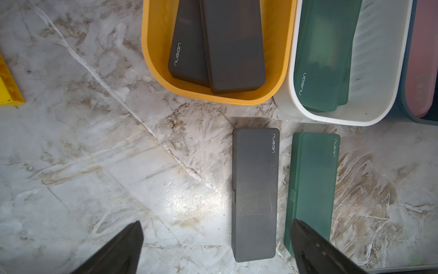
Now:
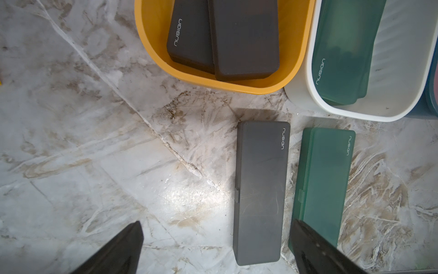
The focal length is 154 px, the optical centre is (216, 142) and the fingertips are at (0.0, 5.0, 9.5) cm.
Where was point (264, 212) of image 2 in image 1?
[258, 211]
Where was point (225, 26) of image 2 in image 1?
[217, 49]
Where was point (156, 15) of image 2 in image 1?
[159, 40]
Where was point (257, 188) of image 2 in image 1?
[251, 189]
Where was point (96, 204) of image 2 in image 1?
[105, 207]
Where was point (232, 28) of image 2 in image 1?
[224, 50]
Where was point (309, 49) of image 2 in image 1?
[291, 64]
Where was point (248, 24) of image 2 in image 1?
[237, 46]
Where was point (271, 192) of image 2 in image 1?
[264, 192]
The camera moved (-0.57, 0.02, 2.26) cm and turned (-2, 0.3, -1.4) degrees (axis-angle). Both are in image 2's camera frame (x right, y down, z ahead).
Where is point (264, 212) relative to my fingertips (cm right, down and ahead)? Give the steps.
Same point in image 1: (258, 211)
Lens distortion: small
With the camera's turn undone = (258, 211) rotated by (2, -0.3, 1.4) degrees = (255, 206)
Disparity in x = 255 − 264 = -9 px, too small to triangulate
Depth ≈ 21.5 cm
Right of the camera ≈ 6.6 cm
Down from the camera ≈ 9.1 cm
Offset = (right, down, depth) − fingertips = (6.6, 9.1, 21.5) − (0.0, 5.0, 9.5) = (6.6, 4.1, 12.0) cm
Is that point where the fingertips would close? no
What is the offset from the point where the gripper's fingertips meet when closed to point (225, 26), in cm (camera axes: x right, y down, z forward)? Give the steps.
Same point in image 1: (217, 49)
Lens distortion: small
With the camera's turn undone = (217, 49) rotated by (2, -0.3, 1.4) degrees = (219, 42)
Disparity in y = 42 − 26 = 16 px
Pixels from centre = 42 − 142 = -100 px
Depth = (focal length × move down − pixels from centre × move ahead) / disparity = (154 × 0.02 − (-100) × 2.26) / 16 = (3.08 − (-226)) / 16 = 229.08 / 16 = 14.3 cm
Right of the camera ≈ 0.8 cm
Down from the camera ≈ -10.1 cm
Offset = (right, down, depth) − fingertips = (0.8, -10.1, 14.3) − (0.0, 5.0, 9.5) = (0.8, -15.1, 4.8) cm
Is that point where the fingertips would close? no
